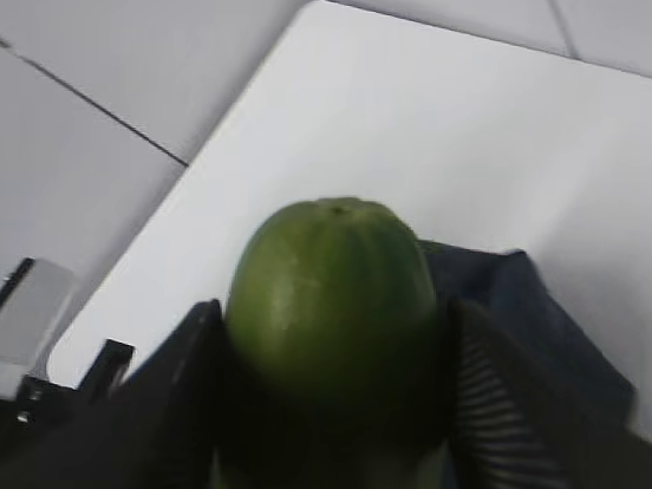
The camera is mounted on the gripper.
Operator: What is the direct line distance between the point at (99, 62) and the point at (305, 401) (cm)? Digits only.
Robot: 57.9
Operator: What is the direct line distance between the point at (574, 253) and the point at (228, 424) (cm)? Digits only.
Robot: 39.4
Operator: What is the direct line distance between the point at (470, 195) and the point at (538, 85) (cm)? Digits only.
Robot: 12.1
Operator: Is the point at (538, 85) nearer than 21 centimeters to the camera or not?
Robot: nope
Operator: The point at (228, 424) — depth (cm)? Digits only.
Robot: 10.5
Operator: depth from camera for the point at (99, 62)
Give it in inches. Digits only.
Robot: 23.1
